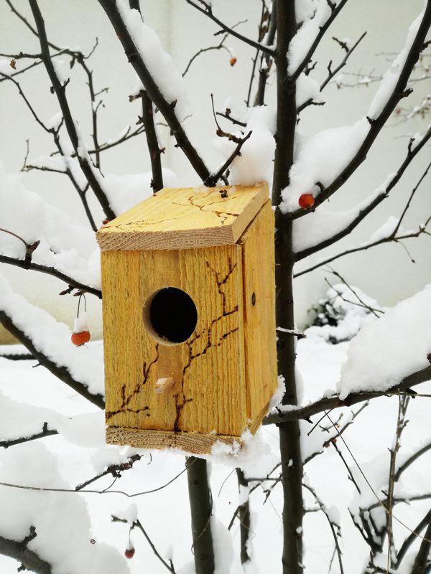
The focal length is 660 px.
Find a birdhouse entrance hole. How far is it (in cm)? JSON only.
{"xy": [170, 316], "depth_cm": 57.8}
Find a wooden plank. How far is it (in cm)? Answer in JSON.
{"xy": [259, 315], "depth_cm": 49.6}
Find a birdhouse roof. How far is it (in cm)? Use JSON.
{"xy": [186, 219], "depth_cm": 45.0}
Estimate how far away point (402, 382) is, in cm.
45.7
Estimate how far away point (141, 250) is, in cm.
45.3
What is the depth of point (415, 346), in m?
0.465
